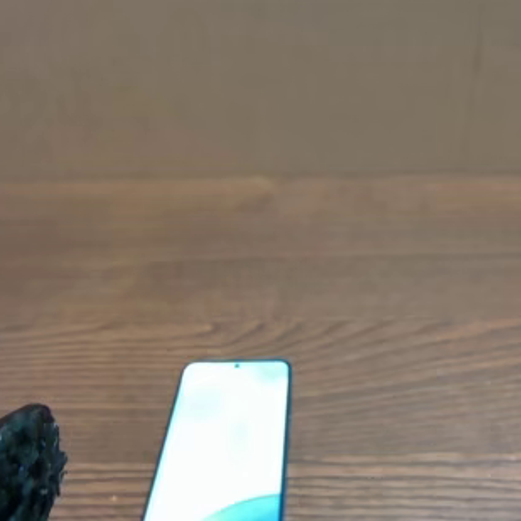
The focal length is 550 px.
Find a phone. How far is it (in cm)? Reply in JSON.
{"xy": [214, 504], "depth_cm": 29.9}
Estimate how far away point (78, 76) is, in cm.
58.4
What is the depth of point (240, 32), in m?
0.562
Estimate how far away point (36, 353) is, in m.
0.406
